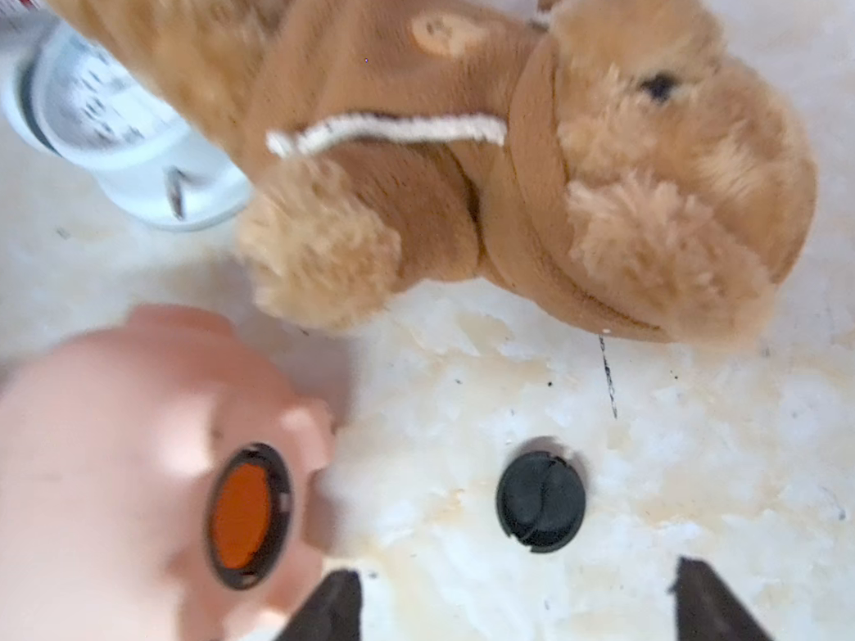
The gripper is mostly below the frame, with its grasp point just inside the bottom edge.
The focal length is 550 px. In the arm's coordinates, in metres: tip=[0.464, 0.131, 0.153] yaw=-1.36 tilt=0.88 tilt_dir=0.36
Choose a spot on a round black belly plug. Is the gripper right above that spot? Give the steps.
Round black belly plug: pixel (540, 498)
Going straight down, the gripper lands at: (572, 579)
Offset right in the image: about -0.011 m
Offset up in the image: about 0.028 m
Image right, in the arm's axes = (cos(yaw), sin(yaw)) = (cos(-1.36), sin(-1.36)) = (0.209, -0.978)
Image up, in the arm's axes = (-sin(yaw), cos(yaw)) = (0.978, 0.209)
Move = offset right * image right + offset up * image up = -0.011 * (0.209, -0.978) + 0.028 * (0.978, 0.209) = (0.025, 0.017) m
Goal = tip + move = (0.464, 0.131) + (0.025, 0.017) = (0.489, 0.148) m
Distance to move = sqrt(0.025^2 + 0.017^2) = 0.030 m
Lined up (within 0.02 m)? 0.030 >= 0.02, so no
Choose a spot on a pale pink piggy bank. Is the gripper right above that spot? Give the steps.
Pale pink piggy bank: pixel (147, 447)
Going straight down, the gripper lands at: (572, 579)
Offset right in the image: about -0.118 m
Offset up in the image: about 0.035 m
Image right, in the arm's axes = (cos(yaw), sin(yaw)) = (cos(-1.36), sin(-1.36)) = (0.209, -0.978)
Image up, in the arm's axes = (-sin(yaw), cos(yaw)) = (0.978, 0.209)
Move = offset right * image right + offset up * image up = -0.118 * (0.209, -0.978) + 0.035 * (0.978, 0.209) = (0.010, 0.123) m
Goal = tip + move = (0.464, 0.131) + (0.010, 0.123) = (0.474, 0.254) m
Distance to move = sqrt(0.010^2 + 0.123^2) = 0.123 m
Lined up (within 0.02 m)? 0.123 >= 0.02, so no
